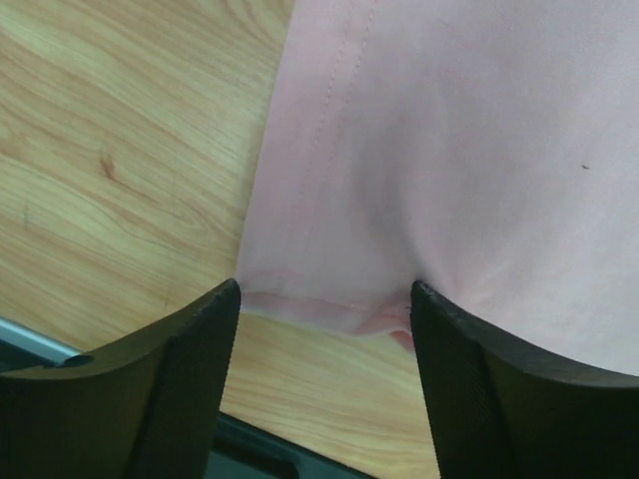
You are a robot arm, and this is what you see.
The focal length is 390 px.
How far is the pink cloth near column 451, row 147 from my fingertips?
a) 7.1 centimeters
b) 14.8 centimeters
a)
